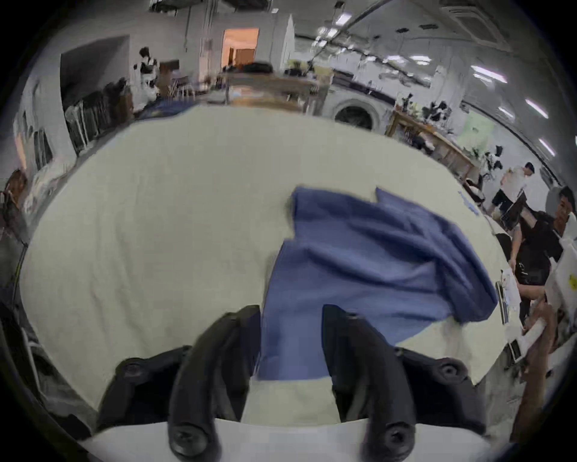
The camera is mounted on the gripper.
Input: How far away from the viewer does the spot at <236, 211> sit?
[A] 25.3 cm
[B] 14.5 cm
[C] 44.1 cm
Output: A
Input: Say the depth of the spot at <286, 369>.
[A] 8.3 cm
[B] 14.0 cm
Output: B
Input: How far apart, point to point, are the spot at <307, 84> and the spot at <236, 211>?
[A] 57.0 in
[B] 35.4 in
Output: A
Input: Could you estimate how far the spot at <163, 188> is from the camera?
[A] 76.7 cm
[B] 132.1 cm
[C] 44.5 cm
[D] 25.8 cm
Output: D
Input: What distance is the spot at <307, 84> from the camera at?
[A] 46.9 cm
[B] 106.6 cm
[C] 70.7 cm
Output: B
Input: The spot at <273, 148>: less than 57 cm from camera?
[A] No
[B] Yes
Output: B
